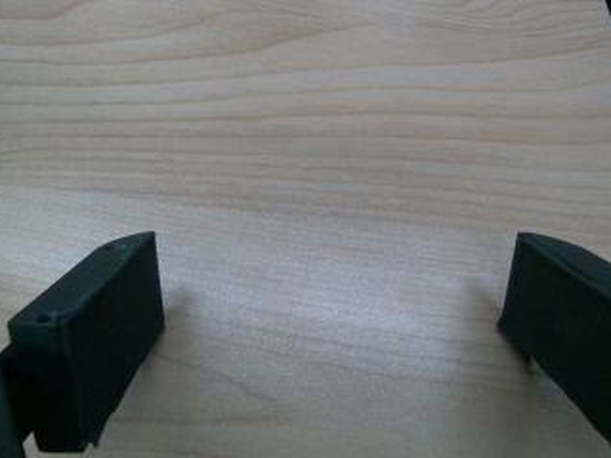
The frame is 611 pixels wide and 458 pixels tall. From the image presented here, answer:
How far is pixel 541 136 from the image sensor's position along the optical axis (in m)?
0.13

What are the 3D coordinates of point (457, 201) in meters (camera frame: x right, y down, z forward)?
(0.043, -0.008, 0.118)

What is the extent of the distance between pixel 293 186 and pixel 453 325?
2.22 inches

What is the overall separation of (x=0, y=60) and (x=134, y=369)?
0.13 metres

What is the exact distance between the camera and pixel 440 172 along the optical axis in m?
0.12

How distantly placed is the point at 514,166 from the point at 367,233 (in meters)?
0.05

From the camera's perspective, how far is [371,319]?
4.01 inches

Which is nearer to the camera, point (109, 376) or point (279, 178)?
point (109, 376)

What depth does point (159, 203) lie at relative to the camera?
0.12 metres

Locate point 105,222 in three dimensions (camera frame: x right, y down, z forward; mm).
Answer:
(-55, -2, 113)

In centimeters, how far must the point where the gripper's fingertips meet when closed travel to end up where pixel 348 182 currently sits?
2.2

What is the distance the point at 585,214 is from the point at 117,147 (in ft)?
0.45

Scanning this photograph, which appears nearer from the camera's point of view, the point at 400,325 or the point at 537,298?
the point at 537,298

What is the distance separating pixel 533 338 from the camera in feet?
0.26

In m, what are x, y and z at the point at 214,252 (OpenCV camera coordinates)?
(-0.024, 0.006, 0.110)

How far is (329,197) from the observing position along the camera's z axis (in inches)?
4.65

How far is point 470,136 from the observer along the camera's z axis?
0.424ft

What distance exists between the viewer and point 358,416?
91 mm

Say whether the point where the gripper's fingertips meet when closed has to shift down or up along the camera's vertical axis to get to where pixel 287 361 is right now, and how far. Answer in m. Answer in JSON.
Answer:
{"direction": "down", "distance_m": 0.025}

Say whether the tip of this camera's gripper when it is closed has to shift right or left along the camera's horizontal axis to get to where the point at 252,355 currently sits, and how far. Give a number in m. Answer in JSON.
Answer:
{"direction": "left", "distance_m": 0.019}

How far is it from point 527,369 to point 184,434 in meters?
0.08

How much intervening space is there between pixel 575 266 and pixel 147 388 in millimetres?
90

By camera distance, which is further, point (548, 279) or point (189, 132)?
point (189, 132)

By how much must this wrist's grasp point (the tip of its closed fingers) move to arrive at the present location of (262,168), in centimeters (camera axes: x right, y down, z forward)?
(-2.0, -2.4, 1.0)

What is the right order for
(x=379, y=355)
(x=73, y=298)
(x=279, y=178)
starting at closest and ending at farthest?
(x=73, y=298)
(x=379, y=355)
(x=279, y=178)

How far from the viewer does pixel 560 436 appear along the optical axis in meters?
0.09

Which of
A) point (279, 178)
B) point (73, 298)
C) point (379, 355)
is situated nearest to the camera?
point (73, 298)
